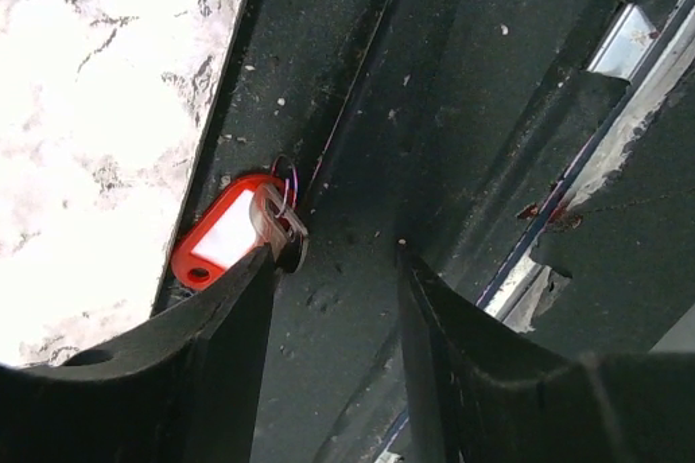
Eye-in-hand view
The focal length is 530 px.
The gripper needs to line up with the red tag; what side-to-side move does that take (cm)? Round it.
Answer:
Just about 3 cm left.
